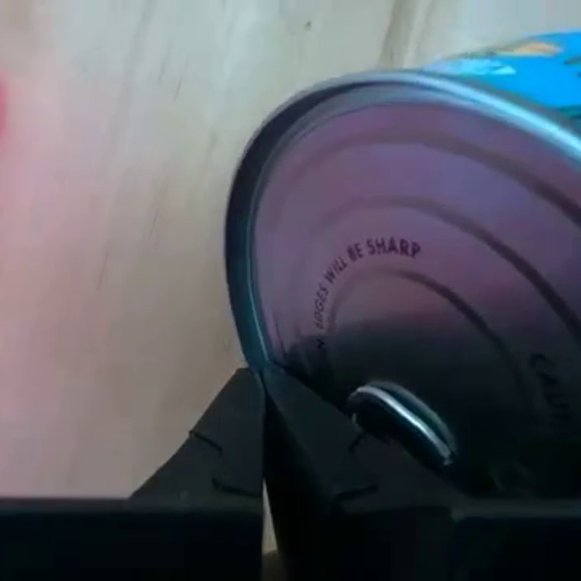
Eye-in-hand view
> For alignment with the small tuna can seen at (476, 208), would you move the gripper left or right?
Right
